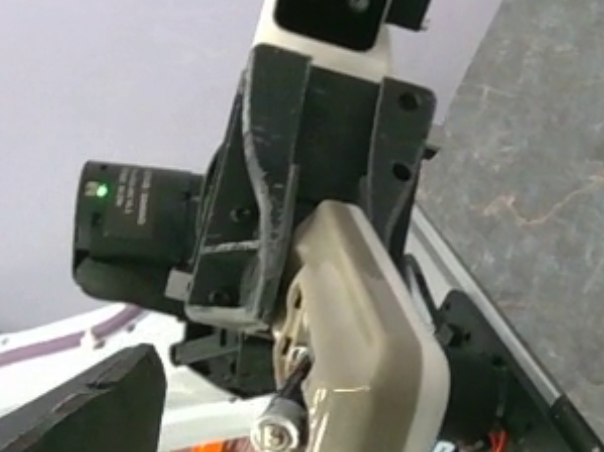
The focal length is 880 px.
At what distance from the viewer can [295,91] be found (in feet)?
1.010

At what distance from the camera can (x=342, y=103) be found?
32.3 centimetres

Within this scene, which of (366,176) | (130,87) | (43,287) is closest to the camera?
(366,176)

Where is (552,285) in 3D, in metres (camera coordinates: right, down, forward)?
(0.167, 0.040, 0.564)

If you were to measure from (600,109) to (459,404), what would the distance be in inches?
8.56

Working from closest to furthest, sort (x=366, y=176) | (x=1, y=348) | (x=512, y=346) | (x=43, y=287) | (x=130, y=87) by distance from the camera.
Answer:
(x=366, y=176), (x=1, y=348), (x=512, y=346), (x=130, y=87), (x=43, y=287)

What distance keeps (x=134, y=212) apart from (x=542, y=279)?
11.95 inches

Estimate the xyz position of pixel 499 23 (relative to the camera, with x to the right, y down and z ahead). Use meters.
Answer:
(0.166, -0.168, 0.716)

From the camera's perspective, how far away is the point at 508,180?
25.30 inches

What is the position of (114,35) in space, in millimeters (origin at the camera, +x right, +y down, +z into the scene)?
(-145, -151, 721)

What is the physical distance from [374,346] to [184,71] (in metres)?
0.619

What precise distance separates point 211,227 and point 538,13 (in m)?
0.451

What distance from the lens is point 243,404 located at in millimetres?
524

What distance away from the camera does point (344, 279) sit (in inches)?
7.50

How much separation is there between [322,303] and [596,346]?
369 millimetres

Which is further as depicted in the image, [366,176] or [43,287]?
[43,287]

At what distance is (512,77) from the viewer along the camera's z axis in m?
0.677

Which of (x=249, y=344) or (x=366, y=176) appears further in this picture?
(x=249, y=344)

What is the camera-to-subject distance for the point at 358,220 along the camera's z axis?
24.2 centimetres

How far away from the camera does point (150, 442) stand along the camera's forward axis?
0.143m

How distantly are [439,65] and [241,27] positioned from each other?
18.2cm

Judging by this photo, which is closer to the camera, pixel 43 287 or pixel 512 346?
pixel 512 346

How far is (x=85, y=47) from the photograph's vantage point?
721 millimetres
